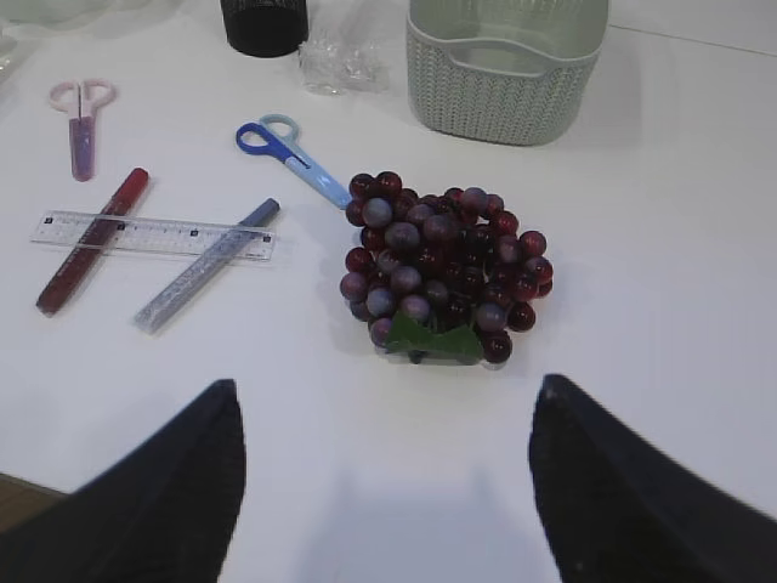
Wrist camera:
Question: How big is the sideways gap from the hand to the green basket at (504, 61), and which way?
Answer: Right 9.8 cm

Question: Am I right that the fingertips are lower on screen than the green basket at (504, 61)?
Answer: Yes

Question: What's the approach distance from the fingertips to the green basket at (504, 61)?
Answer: Approximately 37.6 cm

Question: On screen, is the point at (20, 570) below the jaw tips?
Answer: Yes

